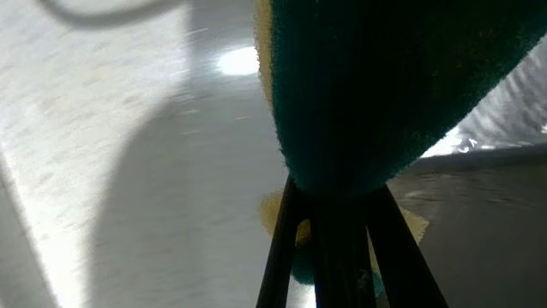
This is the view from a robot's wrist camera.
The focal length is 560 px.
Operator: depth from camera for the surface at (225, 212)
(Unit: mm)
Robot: 274
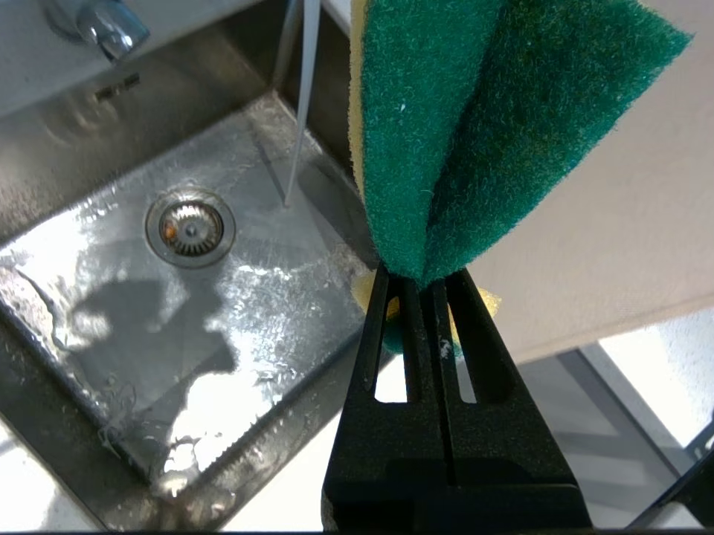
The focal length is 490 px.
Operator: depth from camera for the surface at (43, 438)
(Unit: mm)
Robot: 409
